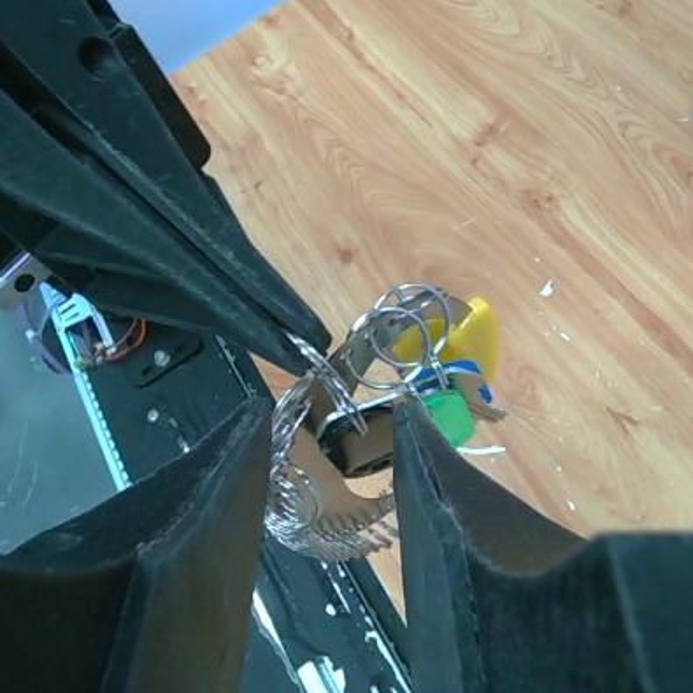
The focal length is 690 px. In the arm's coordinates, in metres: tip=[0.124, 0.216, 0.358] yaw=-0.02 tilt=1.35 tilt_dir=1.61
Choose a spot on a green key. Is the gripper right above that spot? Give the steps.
Green key: pixel (448, 411)
Spot straight below the gripper: (363, 457)
Gap right in the image ≈ 0.021 m
Gap up in the image ≈ 0.014 m
Image right, in the arm's axes = (cos(yaw), sin(yaw)) = (cos(-0.02), sin(-0.02)) = (1.000, -0.020)
Image up, in the arm's axes = (-sin(yaw), cos(yaw)) = (0.020, 1.000)
Move = gap right · image right + gap up · image up = 0.021 · (1.000, -0.020) + 0.014 · (0.020, 1.000) = (0.021, 0.014) m
New position = tip + move = (0.124, 0.216) + (0.021, 0.014) = (0.145, 0.230) m
Distance to move = √(0.021² + 0.014²) = 0.025 m
Lined up (within 0.02 m)? 0.025 ≥ 0.02, so no
